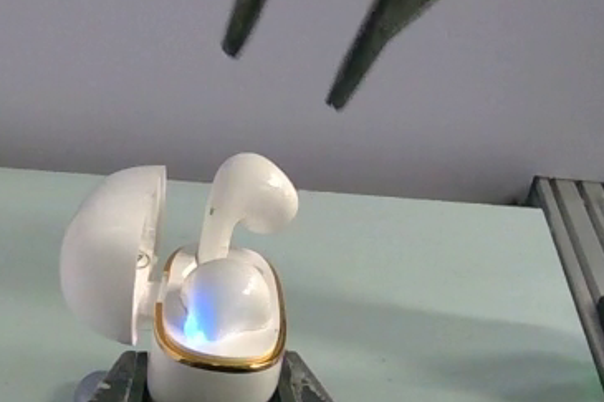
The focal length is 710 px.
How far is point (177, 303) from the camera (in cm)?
11.9
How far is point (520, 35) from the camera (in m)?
0.724
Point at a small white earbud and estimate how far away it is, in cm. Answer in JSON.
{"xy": [227, 296], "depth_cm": 11.8}
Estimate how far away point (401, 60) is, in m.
0.756
